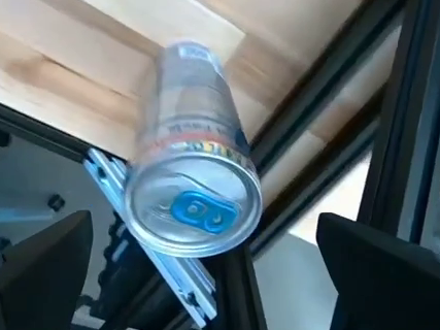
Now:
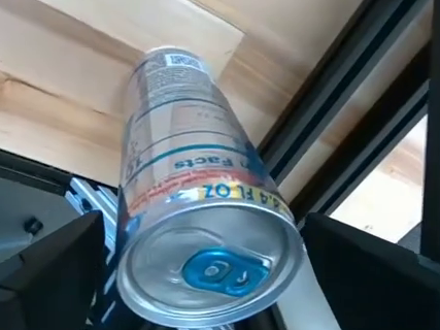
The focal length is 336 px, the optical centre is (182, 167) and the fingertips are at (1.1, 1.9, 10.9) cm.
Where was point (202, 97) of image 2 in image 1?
[204, 82]
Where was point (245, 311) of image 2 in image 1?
[219, 248]
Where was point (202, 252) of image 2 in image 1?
[185, 192]
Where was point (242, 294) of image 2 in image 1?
[217, 232]
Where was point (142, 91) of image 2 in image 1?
[158, 75]
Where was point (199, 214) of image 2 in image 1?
[184, 162]
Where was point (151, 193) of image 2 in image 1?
[152, 146]
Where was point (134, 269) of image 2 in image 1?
[135, 204]
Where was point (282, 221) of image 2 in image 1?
[246, 175]
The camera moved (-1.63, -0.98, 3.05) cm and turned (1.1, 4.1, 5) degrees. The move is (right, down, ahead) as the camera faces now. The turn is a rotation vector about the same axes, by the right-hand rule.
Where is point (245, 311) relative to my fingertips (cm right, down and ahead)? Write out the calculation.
Same point in image 1: (219, 248)
Lens distortion: small
Corrected for the turn = (219, 248) rotated by (-1.1, -4.1, -5) degrees = (202, 252)
Shift in y = 252 - 311 = -59 px
Pixels from centre = 252 - 167 = 85 px
Depth = (focal length × move down - pixels from centre × move ahead) / shift = (336 × (-0.98) - 85 × 3.05) / (-59) = (-329.28 - 259.25) / (-59) = -588.53 / (-59) = 10.0 cm
Right of the camera = (x - centre x) × depth / focal length = (245 - 182) × 10.0 / 336 = 1.9 cm
Down from the camera = (y - centre y) × depth / focal length = (311 - 167) × 10.0 / 336 = 4.3 cm
Offset = (right, down, depth) - fingertips = (1.9, 4.3, 10.0) - (1.1, 1.9, 10.9) = (0.8, 2.4, -0.9) cm
Between the fingers? no
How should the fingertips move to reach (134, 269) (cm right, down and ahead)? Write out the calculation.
Same point in image 1: (135, 204)
Lens distortion: small
Corrected for the turn = (135, 204) rotated by (-1.1, -4.1, -5) degrees = (114, 216)
Shift in y = 216 - 269 = -53 px
Pixels from centre = 216 - 167 = 49 px
Depth = (focal length × move down - pixels from centre × move ahead) / shift = (336 × (-0.98) - 49 × 3.05) / (-53) = (-329.28 - 149.45) / (-53) = -478.73 / (-53) = 9.0 cm
Right of the camera = (x - centre x) × depth / focal length = (134 - 182) × 9.0 / 336 = -1.3 cm
Down from the camera = (y - centre y) × depth / focal length = (269 - 167) × 9.0 / 336 = 2.7 cm
Offset = (right, down, depth) - fingertips = (-1.3, 2.7, 9.0) - (1.1, 1.9, 10.9) = (-2.4, 0.8, -1.9) cm
Between the fingers? maybe
